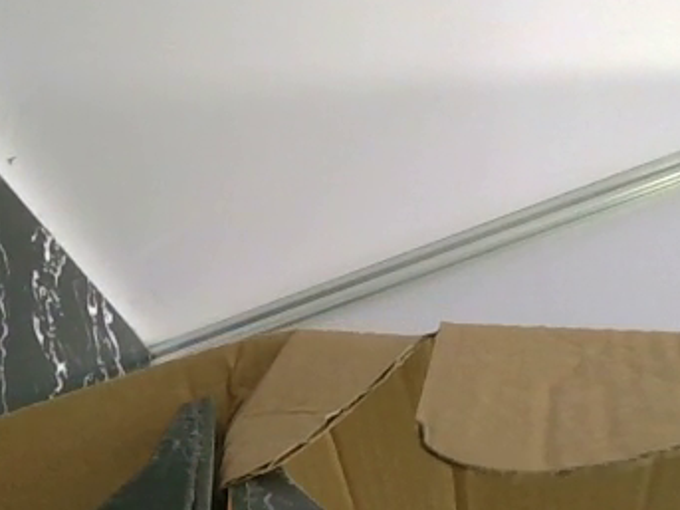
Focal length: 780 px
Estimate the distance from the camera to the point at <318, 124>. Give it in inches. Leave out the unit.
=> 29.8
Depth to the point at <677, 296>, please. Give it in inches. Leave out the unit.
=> 34.8
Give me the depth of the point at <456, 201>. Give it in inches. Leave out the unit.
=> 36.1
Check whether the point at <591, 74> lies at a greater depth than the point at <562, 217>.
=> no
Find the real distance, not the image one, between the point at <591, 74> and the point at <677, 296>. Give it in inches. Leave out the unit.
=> 10.2
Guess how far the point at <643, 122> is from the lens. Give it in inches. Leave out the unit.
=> 35.5
